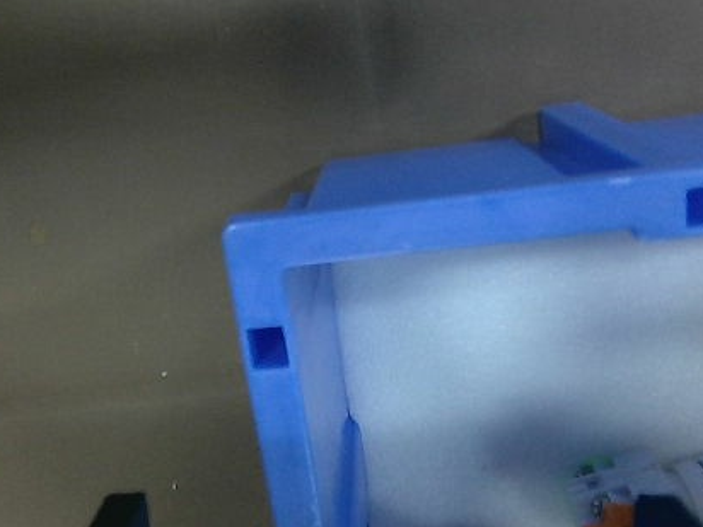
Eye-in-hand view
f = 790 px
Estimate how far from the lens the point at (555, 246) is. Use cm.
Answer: 28.5 centimetres
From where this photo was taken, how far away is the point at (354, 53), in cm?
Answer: 28.9 centimetres
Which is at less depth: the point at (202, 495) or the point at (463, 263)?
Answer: the point at (463, 263)
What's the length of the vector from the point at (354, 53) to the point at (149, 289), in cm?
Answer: 12.3 centimetres
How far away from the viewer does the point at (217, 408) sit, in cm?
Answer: 33.1 centimetres
